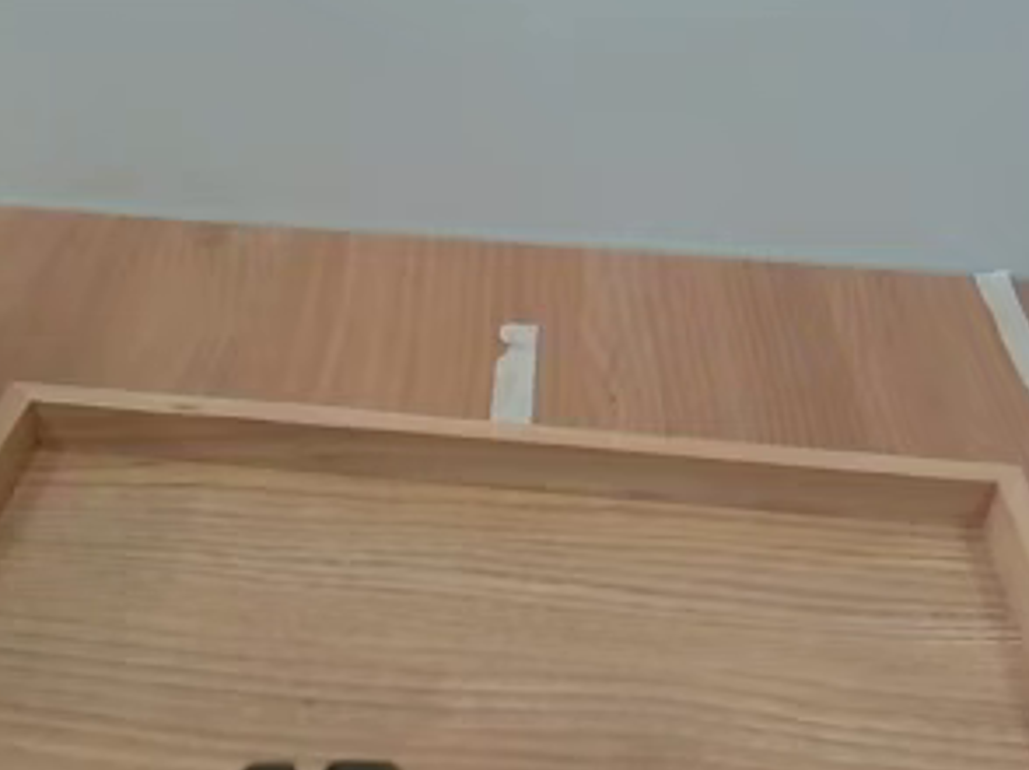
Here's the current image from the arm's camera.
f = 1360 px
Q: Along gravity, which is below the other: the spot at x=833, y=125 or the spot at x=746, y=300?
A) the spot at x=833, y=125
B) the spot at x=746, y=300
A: B
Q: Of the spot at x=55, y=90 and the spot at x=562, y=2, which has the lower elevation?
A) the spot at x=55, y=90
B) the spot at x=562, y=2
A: A
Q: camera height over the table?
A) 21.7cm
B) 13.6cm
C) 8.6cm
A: A
